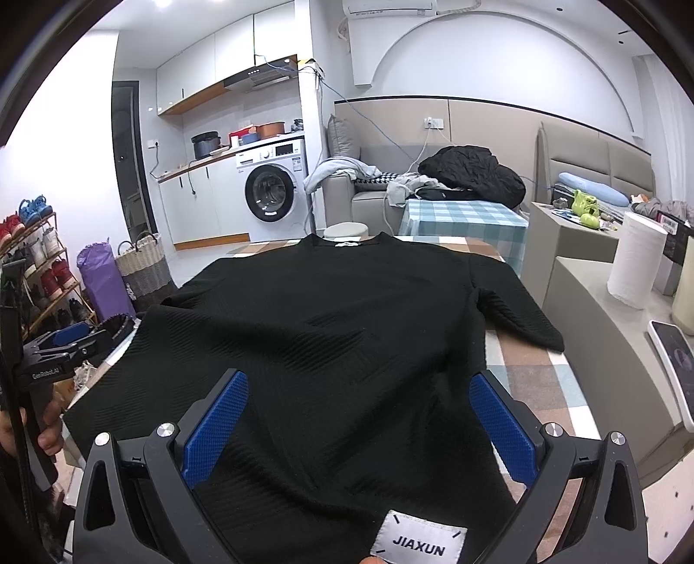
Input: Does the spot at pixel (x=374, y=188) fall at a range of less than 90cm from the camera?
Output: no
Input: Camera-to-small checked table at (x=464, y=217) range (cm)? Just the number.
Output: 124.0
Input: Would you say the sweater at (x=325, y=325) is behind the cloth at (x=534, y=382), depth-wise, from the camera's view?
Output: yes
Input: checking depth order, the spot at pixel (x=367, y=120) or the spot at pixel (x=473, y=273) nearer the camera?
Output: spot at pixel (x=473, y=273)
